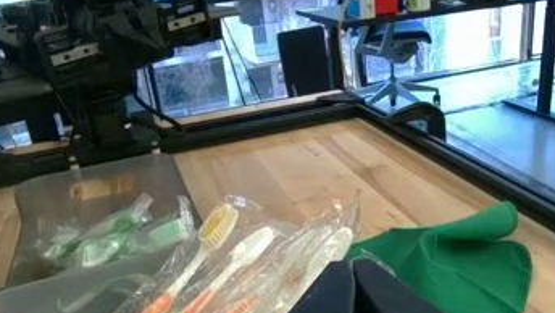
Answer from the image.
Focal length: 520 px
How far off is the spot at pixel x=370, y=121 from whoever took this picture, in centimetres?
That's 78.7 cm.

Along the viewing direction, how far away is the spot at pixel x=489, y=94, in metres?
About 3.959 m from the camera.

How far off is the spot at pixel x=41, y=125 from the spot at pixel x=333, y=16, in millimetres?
Roughly 1893 mm.

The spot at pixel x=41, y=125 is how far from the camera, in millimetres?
Close to 1050 mm.

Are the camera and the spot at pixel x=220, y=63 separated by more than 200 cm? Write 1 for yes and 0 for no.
1

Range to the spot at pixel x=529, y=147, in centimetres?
Estimated at 296.1 cm.

